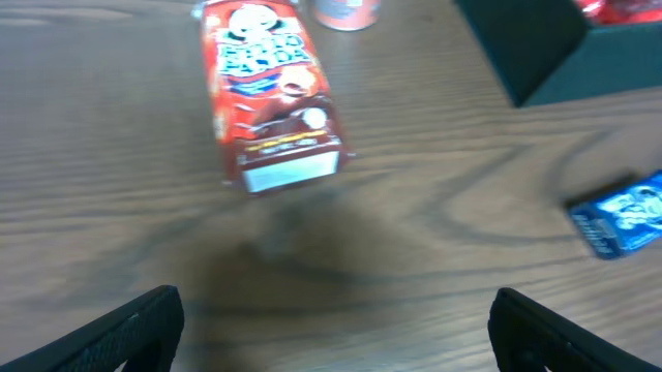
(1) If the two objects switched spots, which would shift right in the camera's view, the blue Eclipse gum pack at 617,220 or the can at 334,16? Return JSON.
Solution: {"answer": "the can"}
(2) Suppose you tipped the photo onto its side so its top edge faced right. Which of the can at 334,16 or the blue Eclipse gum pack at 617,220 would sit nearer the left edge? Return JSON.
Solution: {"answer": "the blue Eclipse gum pack"}
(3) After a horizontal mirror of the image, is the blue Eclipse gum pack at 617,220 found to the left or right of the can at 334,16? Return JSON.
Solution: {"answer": "left"}
